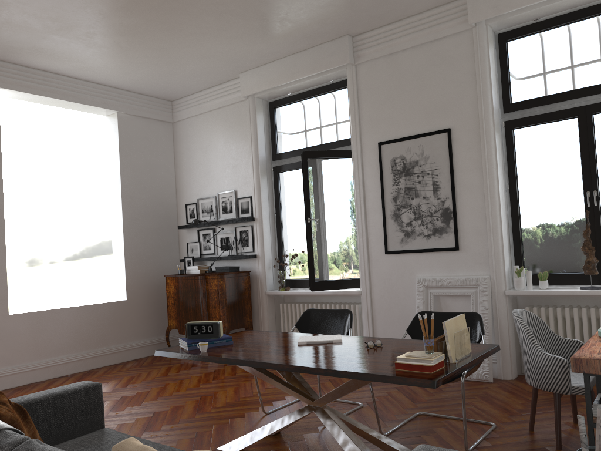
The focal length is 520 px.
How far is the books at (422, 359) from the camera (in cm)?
281.5
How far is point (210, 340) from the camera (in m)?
3.982
